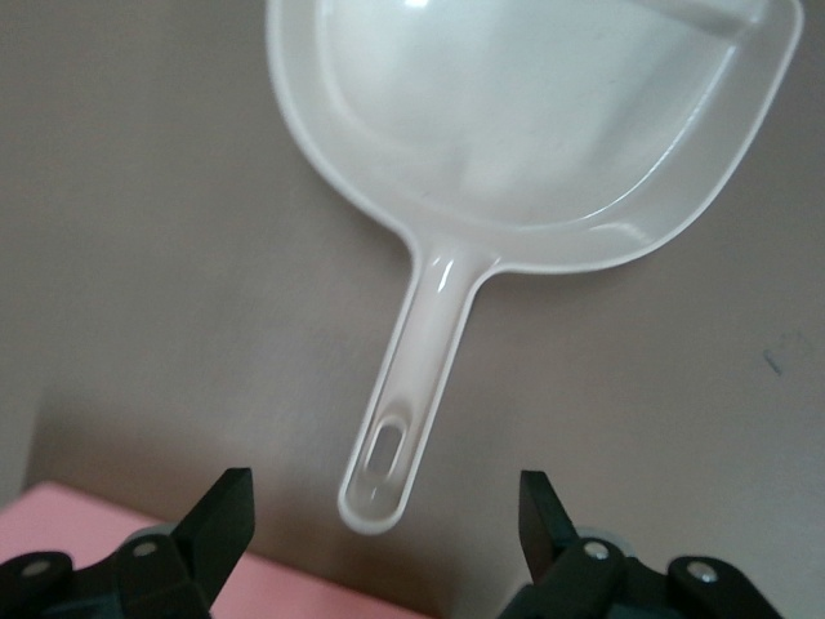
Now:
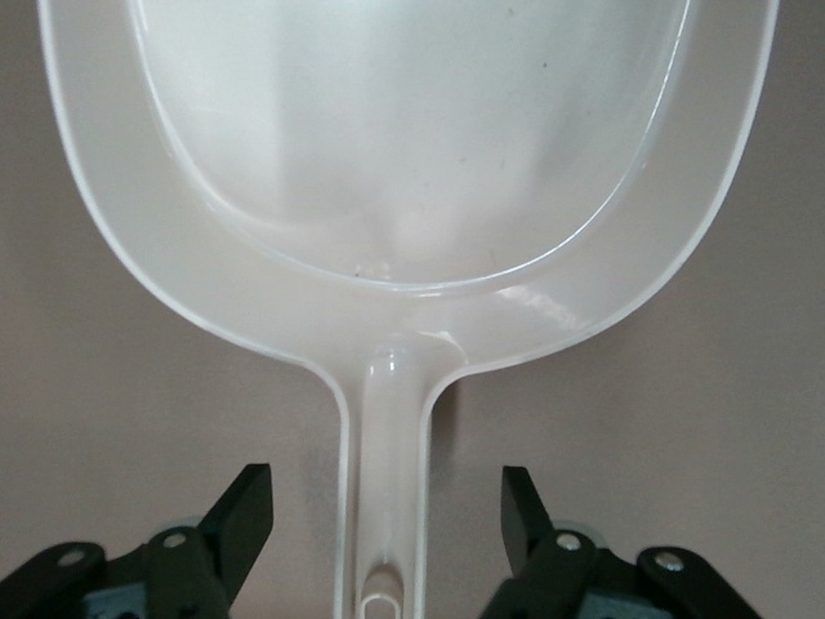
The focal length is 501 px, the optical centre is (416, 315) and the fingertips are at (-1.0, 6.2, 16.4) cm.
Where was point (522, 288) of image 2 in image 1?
[549, 239]
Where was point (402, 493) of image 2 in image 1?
[432, 351]
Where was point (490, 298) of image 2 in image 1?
[524, 237]
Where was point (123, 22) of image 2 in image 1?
out of view
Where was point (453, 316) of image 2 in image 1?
[496, 238]
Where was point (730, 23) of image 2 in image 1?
[745, 94]
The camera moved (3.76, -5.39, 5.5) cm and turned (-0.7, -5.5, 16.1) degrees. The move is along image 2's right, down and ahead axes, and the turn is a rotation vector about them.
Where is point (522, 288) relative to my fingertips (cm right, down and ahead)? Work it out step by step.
In image 1: (549, 239)
Lens distortion: small
Corrected for the turn = (549, 239) rotated by (0.7, 5.5, -16.1) degrees = (573, 189)
Shift in y = 189 − 288 = -99 px
Pixels from centre = 189 − 315 = -126 px
Depth = (focal length × move down − pixels from centre × move ahead) / shift = (501 × (-5.39) − (-126) × 5.5) / (-99) = (-2700.39 − (-693)) / (-99) = -2007.39 / (-99) = 20.3 cm
Right of the camera = (x − centre x) × depth / focal length = (522 − 416) × 20.3 / 501 = 4.3 cm
Down from the camera = (y − centre y) × depth / focal length = (288 − 315) × 20.3 / 501 = -1.1 cm
From the fingertips = (right, down, depth) − fingertips = (4.3, -1.1, 20.3) − (-1.0, 6.2, 16.4) = (5.3, -7.3, 3.9) cm
Between the fingers? no
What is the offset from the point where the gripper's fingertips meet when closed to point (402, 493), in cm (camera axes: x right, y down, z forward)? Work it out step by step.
In image 1: (432, 351)
Lens distortion: small
Corrected for the turn = (432, 351) rotated by (0.7, 5.5, -16.1) degrees = (488, 333)
Shift in y = 333 − 493 = -160 px
Pixels from centre = 333 − 315 = 18 px
Depth = (focal length × move down − pixels from centre × move ahead) / shift = (501 × (-5.39) − 18 × 5.5) / (-160) = (-2700.39 − 99) / (-160) = -2799.39 / (-160) = 17.5 cm
Right of the camera = (x − centre x) × depth / focal length = (402 − 416) × 17.5 / 501 = -0.5 cm
Down from the camera = (y − centre y) × depth / focal length = (493 − 315) × 17.5 / 501 = 6.2 cm
From the fingertips = (right, down, depth) − fingertips = (-0.5, 6.2, 17.5) − (-1.0, 6.2, 16.4) = (0.5, 0.0, 1.1) cm
Between the fingers? maybe
